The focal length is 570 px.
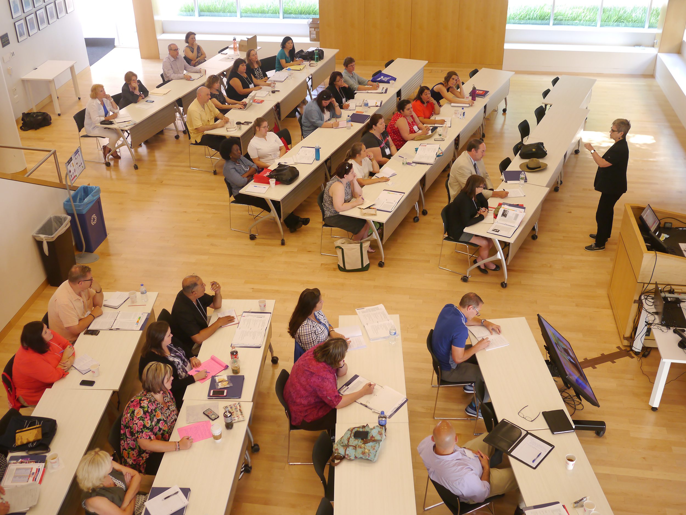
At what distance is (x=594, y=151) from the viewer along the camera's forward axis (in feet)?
23.8

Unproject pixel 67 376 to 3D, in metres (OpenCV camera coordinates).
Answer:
(-2.32, 1.01, 4.84)

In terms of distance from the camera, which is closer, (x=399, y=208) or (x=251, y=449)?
(x=251, y=449)

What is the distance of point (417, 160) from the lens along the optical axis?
7.97 m

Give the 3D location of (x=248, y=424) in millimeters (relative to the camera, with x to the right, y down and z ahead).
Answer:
(-738, 1307, 4469)

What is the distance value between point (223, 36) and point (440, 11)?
5.41 metres

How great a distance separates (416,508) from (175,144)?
26.4 feet

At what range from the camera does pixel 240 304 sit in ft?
18.5

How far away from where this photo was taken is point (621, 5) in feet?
42.9

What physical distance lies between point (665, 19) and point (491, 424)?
11.7 m

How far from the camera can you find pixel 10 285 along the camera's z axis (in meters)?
6.43

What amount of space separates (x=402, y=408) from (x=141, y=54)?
12932 millimetres

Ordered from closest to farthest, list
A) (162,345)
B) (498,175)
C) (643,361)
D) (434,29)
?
(162,345) < (643,361) < (498,175) < (434,29)

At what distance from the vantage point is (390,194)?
285 inches

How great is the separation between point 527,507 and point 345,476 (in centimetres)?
122

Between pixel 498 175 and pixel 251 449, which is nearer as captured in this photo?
pixel 251 449

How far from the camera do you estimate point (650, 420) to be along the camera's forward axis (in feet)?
17.1

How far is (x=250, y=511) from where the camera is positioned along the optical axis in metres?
4.54

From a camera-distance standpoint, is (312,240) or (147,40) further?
(147,40)

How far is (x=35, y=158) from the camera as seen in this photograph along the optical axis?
9867 mm

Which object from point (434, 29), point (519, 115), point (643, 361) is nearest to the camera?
point (643, 361)

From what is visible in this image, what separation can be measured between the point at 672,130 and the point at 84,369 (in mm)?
10618

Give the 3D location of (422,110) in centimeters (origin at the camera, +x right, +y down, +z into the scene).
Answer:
(127, -235, 913)
